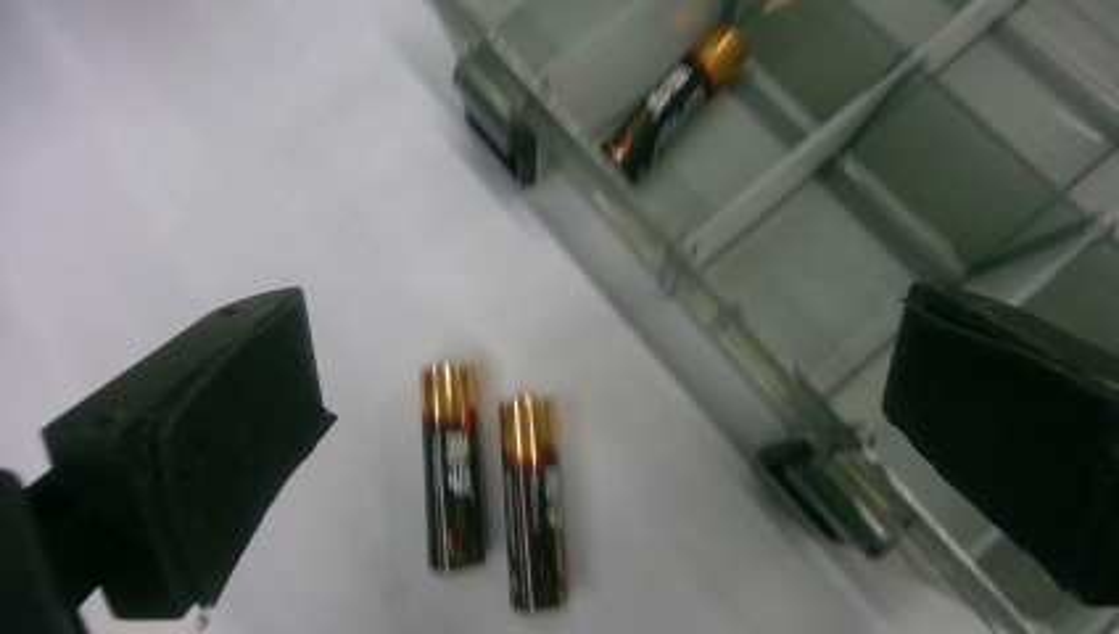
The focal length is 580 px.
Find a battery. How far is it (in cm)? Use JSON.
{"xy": [529, 455], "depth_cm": 13.8}
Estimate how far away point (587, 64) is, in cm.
12.9
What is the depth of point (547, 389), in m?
0.15
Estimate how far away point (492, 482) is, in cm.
14.8
